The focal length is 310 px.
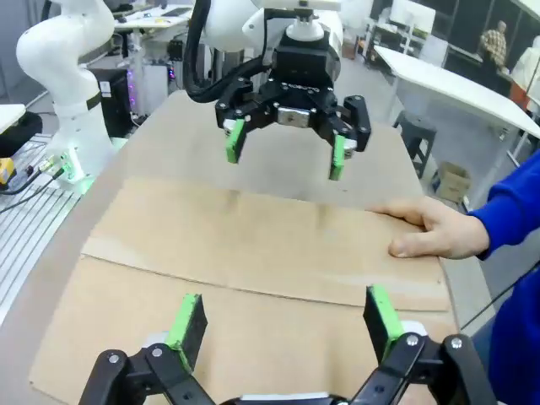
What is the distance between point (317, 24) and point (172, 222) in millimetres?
247

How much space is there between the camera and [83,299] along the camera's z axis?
206mm

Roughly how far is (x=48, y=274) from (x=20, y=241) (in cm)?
30.5

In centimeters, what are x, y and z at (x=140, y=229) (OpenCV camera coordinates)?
(-12.3, 1.9, 26.9)

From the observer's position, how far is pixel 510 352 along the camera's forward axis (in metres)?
0.335

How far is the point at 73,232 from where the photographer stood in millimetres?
377

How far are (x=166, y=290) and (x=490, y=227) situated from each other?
0.346 m

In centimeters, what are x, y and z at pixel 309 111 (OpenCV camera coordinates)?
(3.7, -9.7, 29.2)

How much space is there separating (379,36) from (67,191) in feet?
14.801

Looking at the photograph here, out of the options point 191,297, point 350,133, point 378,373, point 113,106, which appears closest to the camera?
point 378,373

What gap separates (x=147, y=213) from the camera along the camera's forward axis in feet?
0.933

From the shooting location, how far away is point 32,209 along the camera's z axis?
21.96 inches

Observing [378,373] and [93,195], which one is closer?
[378,373]

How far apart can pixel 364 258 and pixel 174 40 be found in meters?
1.917

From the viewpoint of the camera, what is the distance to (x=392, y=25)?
3.636 meters

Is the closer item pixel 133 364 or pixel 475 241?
pixel 133 364

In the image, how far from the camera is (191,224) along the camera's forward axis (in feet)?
0.933

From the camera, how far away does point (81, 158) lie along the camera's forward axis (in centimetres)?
60.1

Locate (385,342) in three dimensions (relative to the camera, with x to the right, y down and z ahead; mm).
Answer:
(43, 51, 103)

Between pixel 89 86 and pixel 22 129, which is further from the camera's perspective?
pixel 22 129

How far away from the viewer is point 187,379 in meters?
0.084

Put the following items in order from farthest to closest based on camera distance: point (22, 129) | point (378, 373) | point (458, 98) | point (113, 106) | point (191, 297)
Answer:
point (113, 106), point (458, 98), point (22, 129), point (191, 297), point (378, 373)

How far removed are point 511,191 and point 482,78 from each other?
5639mm
